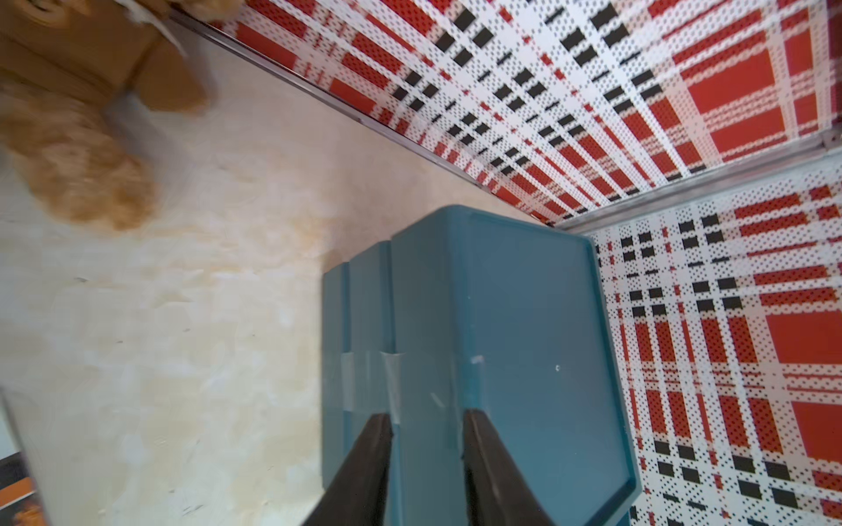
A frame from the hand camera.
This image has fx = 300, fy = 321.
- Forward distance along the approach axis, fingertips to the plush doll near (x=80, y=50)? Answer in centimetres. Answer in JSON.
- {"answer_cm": 18.1}
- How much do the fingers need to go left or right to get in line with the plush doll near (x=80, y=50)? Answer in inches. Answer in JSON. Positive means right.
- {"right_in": -9.3}
